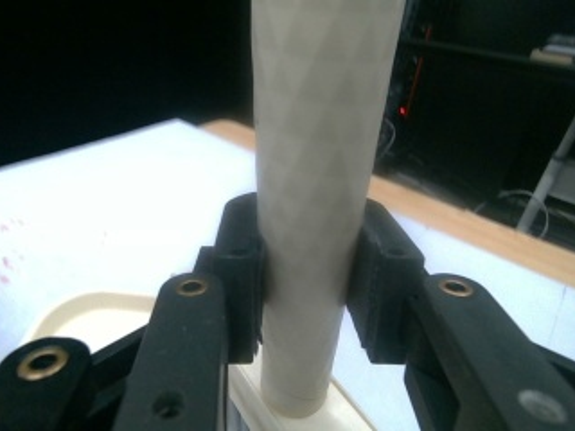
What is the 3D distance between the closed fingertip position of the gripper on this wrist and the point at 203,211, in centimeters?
28.6

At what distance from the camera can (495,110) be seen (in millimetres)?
1551

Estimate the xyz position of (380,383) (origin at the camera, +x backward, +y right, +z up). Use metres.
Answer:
(-0.240, 0.056, -0.102)

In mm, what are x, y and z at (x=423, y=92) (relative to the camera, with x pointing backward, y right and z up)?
(-1823, 621, 567)

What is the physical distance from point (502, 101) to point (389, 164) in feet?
1.828

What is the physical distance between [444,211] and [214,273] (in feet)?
1.408

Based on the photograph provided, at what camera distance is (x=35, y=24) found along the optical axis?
2.624 ft

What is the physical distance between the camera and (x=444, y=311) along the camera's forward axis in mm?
66

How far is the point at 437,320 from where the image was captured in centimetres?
6.5

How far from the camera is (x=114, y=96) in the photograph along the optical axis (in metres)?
1.016

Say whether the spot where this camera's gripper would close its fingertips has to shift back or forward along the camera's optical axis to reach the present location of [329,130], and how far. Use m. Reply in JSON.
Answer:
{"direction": "back", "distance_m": 0.046}

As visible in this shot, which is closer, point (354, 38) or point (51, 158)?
point (354, 38)

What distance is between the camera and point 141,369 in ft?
0.170

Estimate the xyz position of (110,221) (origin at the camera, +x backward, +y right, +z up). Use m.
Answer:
(-0.355, -0.165, -0.006)

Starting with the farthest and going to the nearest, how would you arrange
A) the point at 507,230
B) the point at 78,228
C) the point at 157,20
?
the point at 157,20 → the point at 507,230 → the point at 78,228

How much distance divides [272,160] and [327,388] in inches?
3.97

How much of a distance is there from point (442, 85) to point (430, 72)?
0.088 meters

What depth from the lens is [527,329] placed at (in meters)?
0.288

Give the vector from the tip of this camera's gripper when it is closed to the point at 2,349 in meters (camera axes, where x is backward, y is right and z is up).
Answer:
(-0.119, -0.180, -0.076)

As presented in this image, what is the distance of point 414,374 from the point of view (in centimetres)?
7.6

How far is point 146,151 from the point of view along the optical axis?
1.596 ft

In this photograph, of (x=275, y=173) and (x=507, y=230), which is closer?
(x=275, y=173)

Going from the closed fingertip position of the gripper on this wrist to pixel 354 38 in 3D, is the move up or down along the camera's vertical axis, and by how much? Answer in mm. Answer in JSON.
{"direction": "up", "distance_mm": 33}

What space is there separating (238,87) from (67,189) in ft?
3.586

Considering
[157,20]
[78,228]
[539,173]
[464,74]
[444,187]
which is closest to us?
[78,228]

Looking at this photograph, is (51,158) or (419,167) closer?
(51,158)

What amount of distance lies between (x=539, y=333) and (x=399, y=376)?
0.119 meters
